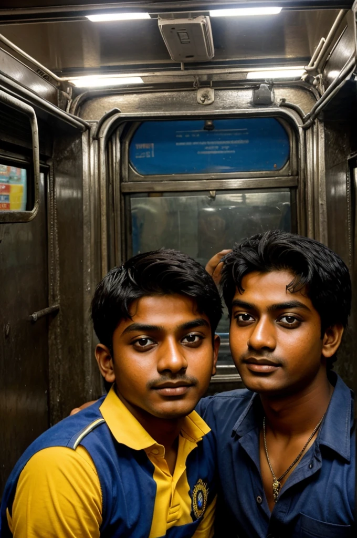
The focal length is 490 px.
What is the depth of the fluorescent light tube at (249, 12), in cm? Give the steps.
Opposite edges: (209, 13), (281, 10)
Real span ≈ 38.1 cm
Span in pixels = √((281 - 209)² + (13 - 10)²) = 72 px
Distance = focal length × real span / span in pixels = 490 × 38.1 / 72 = 259.3 cm
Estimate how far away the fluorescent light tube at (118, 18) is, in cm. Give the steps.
Opposite edges: (87, 19), (150, 15)
Real span ≈ 35.2 cm
Span in pixels = √((150 - 87)² + (19 - 15)²) = 63 px
Distance = focal length × real span / span in pixels = 490 × 35.2 / 63 = 273.8 cm
